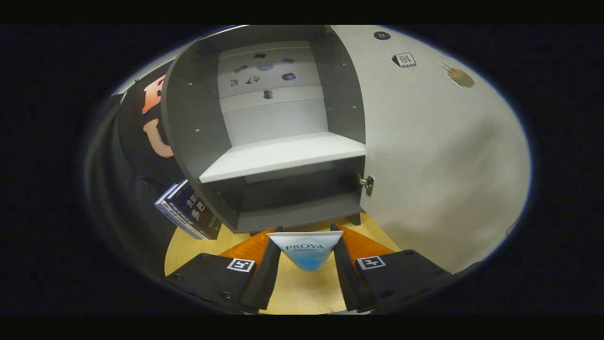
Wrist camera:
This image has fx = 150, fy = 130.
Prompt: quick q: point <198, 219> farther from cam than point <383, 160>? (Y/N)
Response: Y

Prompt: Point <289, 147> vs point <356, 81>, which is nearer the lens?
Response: point <356, 81>

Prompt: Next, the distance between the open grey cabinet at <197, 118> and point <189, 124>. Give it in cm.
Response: 5.1cm

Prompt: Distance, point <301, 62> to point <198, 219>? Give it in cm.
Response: 73.5cm

